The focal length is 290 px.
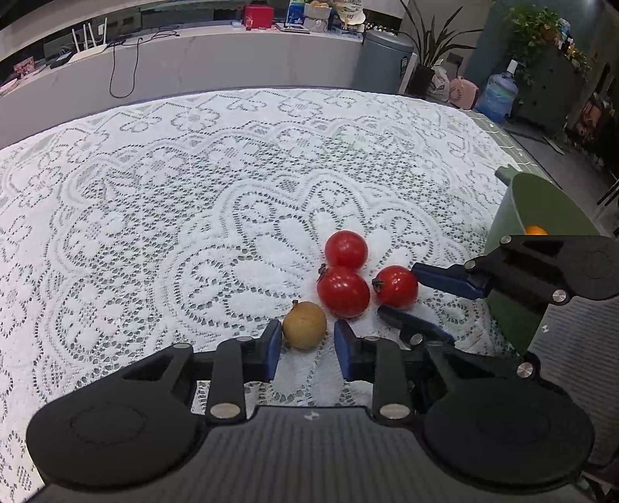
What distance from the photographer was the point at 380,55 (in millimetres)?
1093

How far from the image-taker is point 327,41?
113.9 cm

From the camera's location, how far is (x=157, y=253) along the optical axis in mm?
185

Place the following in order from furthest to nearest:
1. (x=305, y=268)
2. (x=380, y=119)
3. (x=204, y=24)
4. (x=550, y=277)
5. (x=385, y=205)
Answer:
(x=204, y=24) > (x=380, y=119) > (x=385, y=205) > (x=305, y=268) > (x=550, y=277)

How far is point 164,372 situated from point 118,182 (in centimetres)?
21.8

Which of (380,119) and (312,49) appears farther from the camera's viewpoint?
(312,49)

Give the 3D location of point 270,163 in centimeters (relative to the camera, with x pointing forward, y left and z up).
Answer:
(25.9, 3.8, 8.9)

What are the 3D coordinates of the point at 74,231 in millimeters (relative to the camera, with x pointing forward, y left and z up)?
(179, 197, 23)

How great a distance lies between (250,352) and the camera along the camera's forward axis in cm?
10.9

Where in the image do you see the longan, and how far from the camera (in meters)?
(304, 325), 0.151 meters

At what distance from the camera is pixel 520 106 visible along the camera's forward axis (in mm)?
1763

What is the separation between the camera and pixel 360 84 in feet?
4.209

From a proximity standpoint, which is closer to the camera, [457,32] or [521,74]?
[457,32]

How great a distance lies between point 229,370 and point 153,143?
27.4 centimetres

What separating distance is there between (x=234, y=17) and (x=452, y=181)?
1504 millimetres

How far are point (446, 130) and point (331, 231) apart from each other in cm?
32.7

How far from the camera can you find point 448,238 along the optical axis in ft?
0.806

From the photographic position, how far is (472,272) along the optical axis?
146 millimetres
